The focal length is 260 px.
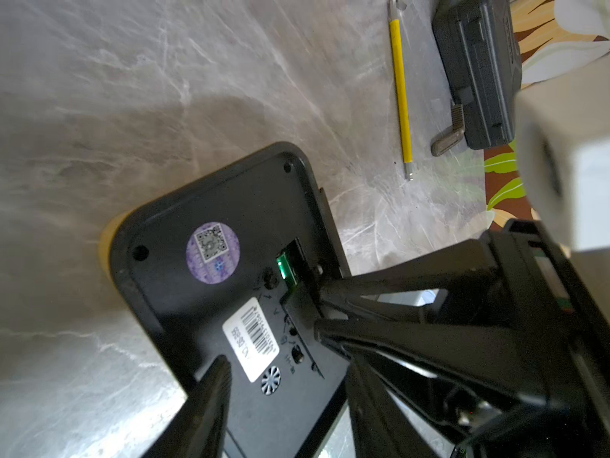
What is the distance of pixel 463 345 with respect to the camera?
0.097 meters

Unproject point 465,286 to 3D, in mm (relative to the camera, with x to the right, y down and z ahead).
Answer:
(73, 24, 123)

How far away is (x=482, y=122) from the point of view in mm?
439

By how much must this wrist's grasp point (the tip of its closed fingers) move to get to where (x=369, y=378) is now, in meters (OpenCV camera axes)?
(0.026, -0.006, -0.013)

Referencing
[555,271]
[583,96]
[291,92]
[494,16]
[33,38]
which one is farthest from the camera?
[494,16]

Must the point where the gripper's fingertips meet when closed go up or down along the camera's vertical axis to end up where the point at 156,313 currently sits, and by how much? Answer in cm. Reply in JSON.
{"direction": "up", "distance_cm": 2.2}

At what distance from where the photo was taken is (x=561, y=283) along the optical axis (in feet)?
0.358

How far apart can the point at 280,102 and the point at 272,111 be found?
1.0 centimetres

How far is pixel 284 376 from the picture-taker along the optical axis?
5.02 inches

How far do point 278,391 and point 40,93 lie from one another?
15.4 centimetres

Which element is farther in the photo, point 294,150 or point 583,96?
point 294,150

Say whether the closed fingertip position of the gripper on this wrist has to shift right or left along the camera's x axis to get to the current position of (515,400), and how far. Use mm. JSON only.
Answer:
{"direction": "right", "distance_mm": 71}

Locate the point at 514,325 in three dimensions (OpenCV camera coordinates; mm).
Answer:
(77, 33, 101)

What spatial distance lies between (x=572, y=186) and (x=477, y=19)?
393 mm

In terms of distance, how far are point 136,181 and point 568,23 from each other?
0.779 meters

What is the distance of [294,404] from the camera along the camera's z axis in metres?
0.132

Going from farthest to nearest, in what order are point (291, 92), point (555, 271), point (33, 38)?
1. point (291, 92)
2. point (555, 271)
3. point (33, 38)

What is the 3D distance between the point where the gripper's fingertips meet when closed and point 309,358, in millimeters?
48

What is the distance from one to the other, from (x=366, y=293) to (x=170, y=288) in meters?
0.093

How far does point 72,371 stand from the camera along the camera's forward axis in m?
0.097

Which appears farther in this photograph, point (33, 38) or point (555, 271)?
point (555, 271)

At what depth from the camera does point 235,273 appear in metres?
0.108

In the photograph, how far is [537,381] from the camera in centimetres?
8.5

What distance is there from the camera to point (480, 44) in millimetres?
358

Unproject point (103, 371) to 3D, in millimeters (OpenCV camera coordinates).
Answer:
(-86, 57, 104)

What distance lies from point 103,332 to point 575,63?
0.798 meters
